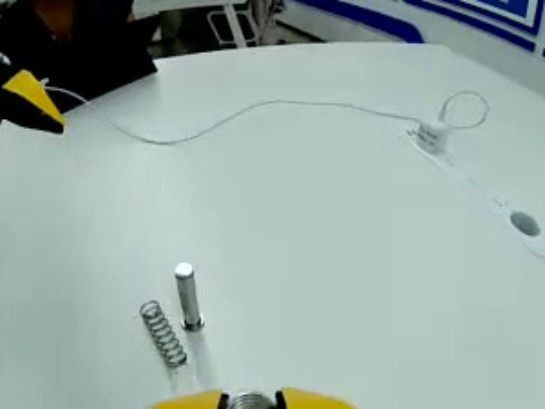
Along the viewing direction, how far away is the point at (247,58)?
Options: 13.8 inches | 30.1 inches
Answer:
30.1 inches
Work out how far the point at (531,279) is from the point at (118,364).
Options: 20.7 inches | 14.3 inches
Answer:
14.3 inches
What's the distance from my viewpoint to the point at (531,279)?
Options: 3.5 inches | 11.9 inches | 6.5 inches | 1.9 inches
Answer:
11.9 inches
